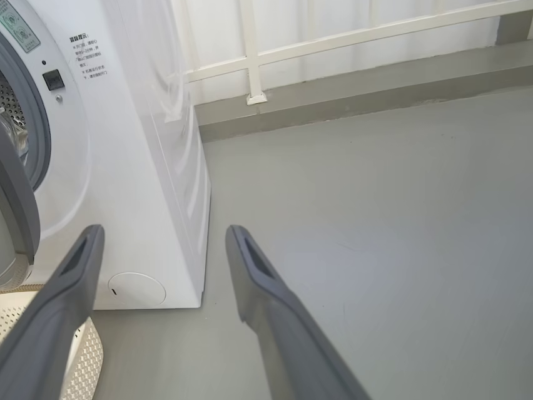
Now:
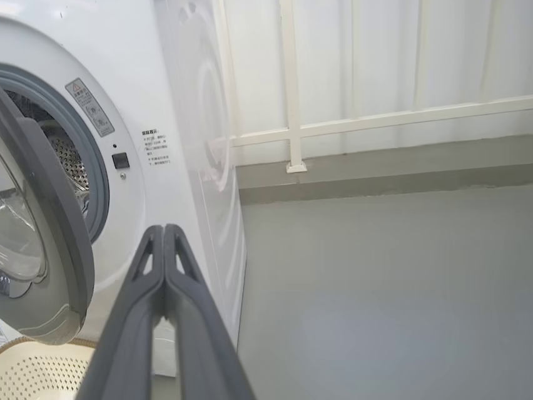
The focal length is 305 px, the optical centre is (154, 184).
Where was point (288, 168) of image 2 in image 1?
[248, 100]
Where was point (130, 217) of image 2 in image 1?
[74, 150]
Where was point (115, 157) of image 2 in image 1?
[46, 76]
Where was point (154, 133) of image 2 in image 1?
[83, 39]
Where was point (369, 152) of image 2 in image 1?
[327, 77]
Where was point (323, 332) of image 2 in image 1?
[286, 248]
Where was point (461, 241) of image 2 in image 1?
[414, 152]
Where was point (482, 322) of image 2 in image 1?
[434, 222]
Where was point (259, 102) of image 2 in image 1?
[215, 31]
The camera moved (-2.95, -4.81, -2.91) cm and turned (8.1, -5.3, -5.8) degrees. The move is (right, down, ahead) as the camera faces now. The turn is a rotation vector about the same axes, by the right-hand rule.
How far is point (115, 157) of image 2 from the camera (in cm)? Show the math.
In image 1: (46, 76)
Lens distortion: small
With the camera's turn undone = (46, 76) rotated by (-8.1, 5.3, 5.8) degrees = (89, 116)
Disparity in y = 116 − 157 = -41 px
Pixels from centre = 116 − 184 = -68 px
Depth = (focal length × move down − pixels from centre × move ahead) ÷ disparity = (305 × (-4.81) − (-68) × (-2.91)) ÷ (-41) = (-1467.05 − 197.88) ÷ (-41) = -1664.93 ÷ (-41) = 40.6 cm
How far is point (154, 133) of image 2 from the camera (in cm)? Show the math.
In image 1: (83, 39)
Lens distortion: small
With the camera's turn undone = (83, 39) rotated by (-8.1, 5.3, 5.8) degrees = (127, 86)
Disparity in y = 86 − 133 = -47 px
Pixels from centre = 86 − 184 = -98 px
Depth = (focal length × move down − pixels from centre × move ahead) ÷ disparity = (305 × (-4.81) − (-98) × (-2.91)) ÷ (-47) = (-1467.05 − 285.18) ÷ (-47) = -1752.23 ÷ (-47) = 37.3 cm
